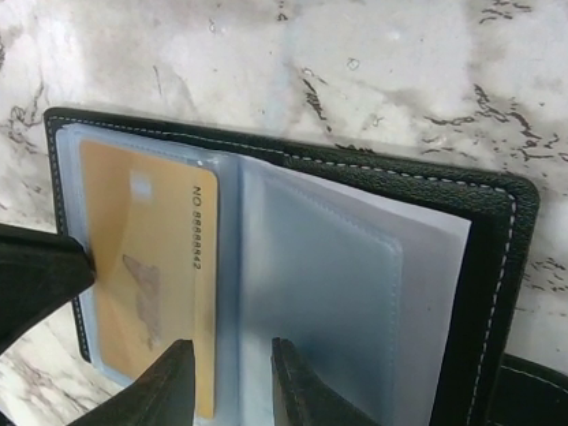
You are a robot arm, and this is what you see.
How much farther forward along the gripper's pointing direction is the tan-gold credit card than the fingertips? 3.6 centimeters
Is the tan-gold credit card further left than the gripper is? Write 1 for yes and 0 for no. 1
